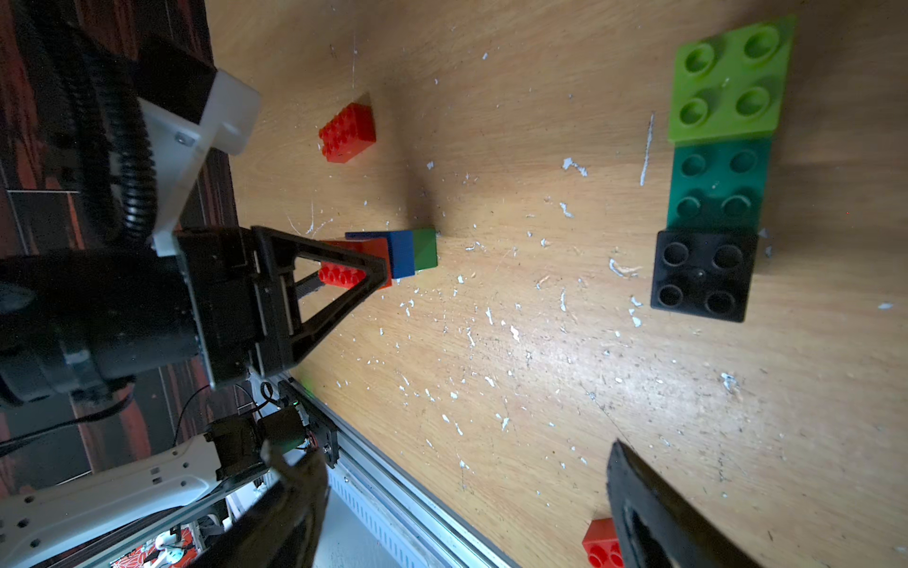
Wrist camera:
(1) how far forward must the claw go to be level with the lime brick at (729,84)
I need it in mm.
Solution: 64
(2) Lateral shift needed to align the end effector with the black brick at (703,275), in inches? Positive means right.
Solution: 3.6
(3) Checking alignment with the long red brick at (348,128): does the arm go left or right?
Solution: left
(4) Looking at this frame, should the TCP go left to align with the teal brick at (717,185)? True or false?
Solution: false
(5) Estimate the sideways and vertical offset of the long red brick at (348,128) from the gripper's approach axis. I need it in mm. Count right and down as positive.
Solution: (-107, -74)
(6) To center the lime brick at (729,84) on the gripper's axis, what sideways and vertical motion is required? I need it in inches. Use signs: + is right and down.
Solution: (3.6, -3.8)
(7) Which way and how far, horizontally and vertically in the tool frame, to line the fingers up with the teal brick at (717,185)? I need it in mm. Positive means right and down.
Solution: (104, -63)
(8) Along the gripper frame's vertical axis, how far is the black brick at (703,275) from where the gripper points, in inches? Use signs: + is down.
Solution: -1.4
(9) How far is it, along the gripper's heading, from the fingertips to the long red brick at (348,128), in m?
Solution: 0.263
